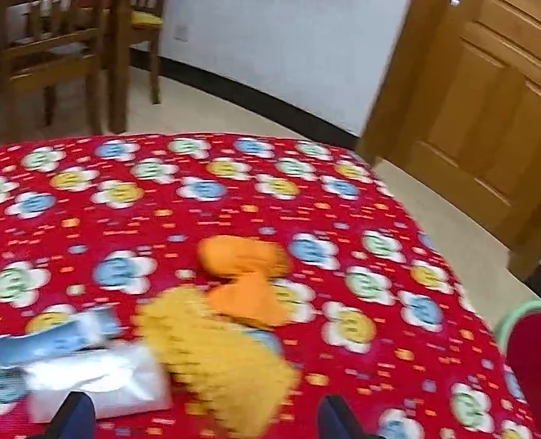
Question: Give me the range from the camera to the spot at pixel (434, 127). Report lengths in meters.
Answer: From the lens, the spot at pixel (434, 127) is about 1.709 meters away.

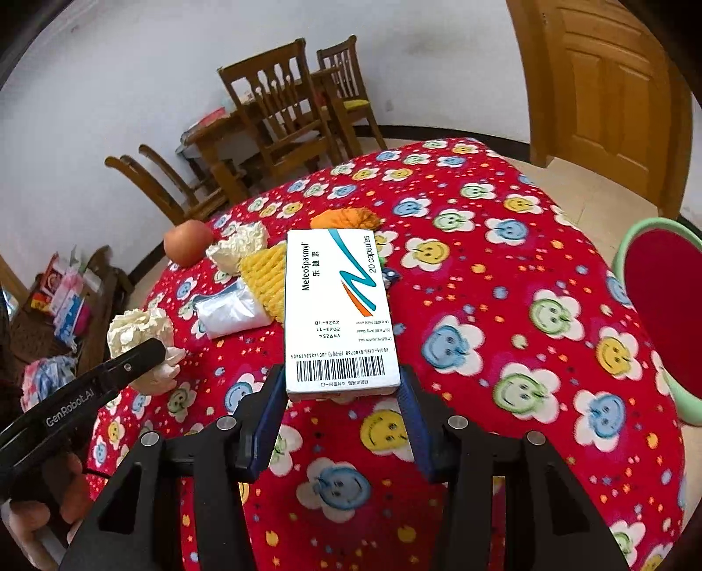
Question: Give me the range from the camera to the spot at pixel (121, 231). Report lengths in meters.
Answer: From the lens, the spot at pixel (121, 231) is about 1.750 meters away.

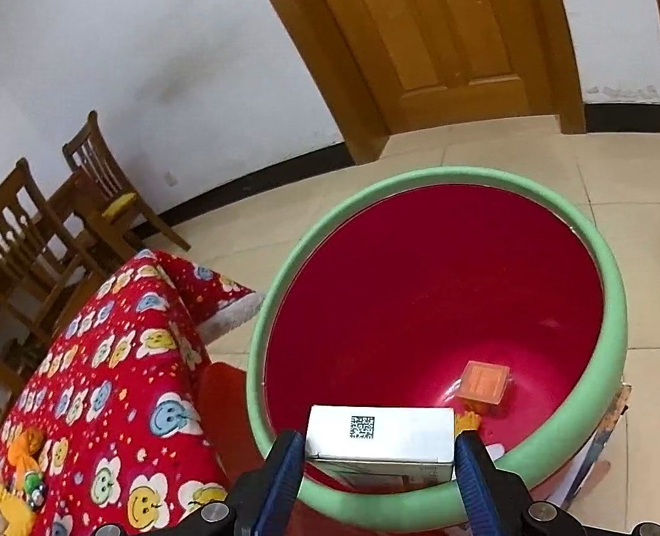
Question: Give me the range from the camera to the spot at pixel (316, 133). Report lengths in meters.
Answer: From the lens, the spot at pixel (316, 133) is about 1.647 meters away.

